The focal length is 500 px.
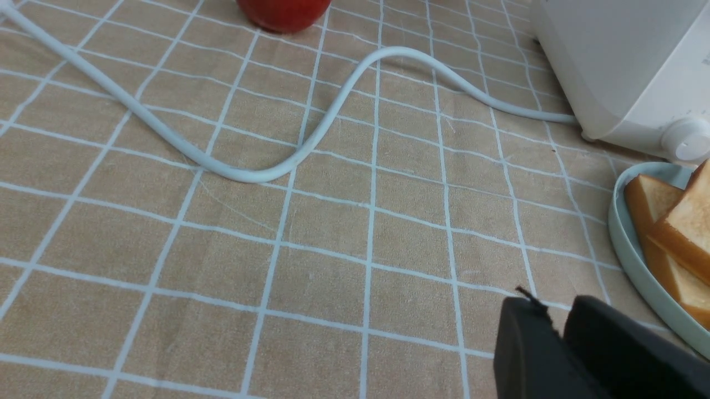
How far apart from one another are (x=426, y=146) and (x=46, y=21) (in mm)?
245

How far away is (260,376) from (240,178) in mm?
106

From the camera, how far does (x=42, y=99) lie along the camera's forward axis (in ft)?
0.821

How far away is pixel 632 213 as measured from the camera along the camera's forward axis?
13.21 inches

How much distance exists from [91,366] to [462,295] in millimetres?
171

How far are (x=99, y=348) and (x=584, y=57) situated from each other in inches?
16.10

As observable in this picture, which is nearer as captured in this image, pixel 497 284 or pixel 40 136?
pixel 40 136

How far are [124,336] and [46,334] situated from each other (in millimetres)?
25

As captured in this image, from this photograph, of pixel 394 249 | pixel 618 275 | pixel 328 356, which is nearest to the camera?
pixel 328 356

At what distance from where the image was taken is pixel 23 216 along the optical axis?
0.668ft

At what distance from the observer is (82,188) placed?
0.732ft

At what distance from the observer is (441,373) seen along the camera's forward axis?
0.224 m

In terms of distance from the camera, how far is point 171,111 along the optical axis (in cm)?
27.8

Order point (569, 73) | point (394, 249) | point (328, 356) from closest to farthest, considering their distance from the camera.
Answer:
point (328, 356), point (394, 249), point (569, 73)

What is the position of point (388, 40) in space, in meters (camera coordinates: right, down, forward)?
(0.025, -0.144, 0.437)

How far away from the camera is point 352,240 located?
10.23 inches

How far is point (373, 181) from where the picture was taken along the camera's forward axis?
29.9 cm

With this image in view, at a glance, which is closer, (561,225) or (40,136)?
(40,136)

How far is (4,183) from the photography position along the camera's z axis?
211 mm

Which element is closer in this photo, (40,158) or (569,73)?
(40,158)

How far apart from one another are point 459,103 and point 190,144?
227 mm

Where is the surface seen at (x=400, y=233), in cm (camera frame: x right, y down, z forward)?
(2.3, 1.5, 27.7)

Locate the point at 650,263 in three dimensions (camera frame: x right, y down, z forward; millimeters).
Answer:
(177, 35, 305)
